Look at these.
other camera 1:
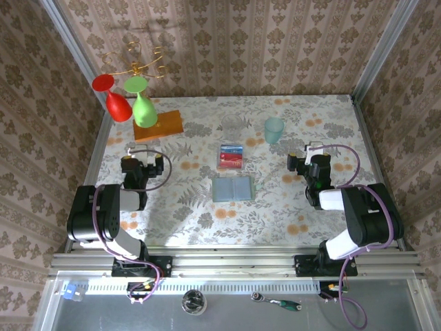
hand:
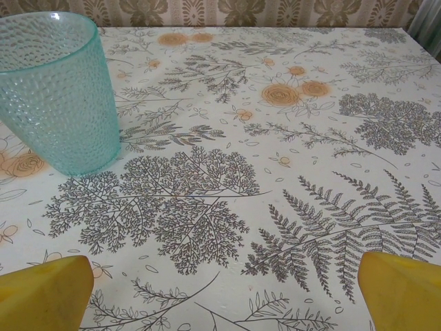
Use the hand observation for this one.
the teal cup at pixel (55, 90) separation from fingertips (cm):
13
